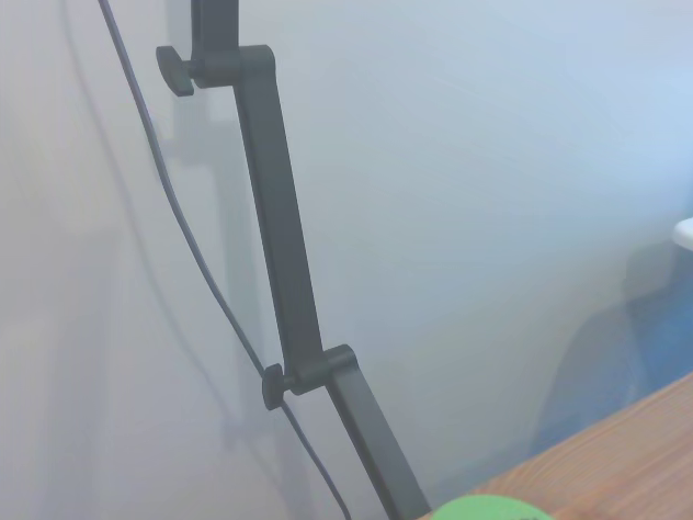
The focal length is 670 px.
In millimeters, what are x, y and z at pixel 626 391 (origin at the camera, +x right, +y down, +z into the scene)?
(473, 222, 1149)

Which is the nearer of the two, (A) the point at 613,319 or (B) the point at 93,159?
(B) the point at 93,159

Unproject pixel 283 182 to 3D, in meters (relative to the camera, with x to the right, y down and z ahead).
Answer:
(-0.044, -0.054, 0.471)

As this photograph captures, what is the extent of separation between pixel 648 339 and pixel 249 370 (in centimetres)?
74.3

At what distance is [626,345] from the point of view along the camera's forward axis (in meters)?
1.098

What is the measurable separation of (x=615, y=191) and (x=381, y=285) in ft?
1.292

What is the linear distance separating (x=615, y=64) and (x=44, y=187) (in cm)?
67.3

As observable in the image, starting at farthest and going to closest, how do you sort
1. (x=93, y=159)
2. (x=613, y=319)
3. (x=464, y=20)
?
(x=613, y=319) > (x=464, y=20) > (x=93, y=159)

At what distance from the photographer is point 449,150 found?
2.418 ft

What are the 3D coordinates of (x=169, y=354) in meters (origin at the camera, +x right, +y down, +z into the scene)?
(-0.166, 0.089, 0.632)

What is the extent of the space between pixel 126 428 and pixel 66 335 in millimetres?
115

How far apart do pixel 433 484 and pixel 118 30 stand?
27.66 inches

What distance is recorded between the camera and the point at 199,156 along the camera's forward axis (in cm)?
58.8

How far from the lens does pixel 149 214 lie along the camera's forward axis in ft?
1.906

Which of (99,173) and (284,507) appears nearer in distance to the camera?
(99,173)

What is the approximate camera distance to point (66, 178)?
0.536m

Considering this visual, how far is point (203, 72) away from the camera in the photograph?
430 millimetres

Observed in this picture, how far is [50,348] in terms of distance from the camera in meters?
0.569

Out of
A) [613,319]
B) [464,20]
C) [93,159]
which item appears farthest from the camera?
[613,319]

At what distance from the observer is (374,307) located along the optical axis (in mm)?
758

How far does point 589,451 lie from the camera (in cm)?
45.8

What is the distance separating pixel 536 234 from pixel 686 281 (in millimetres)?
417

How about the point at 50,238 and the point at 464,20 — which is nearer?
the point at 50,238
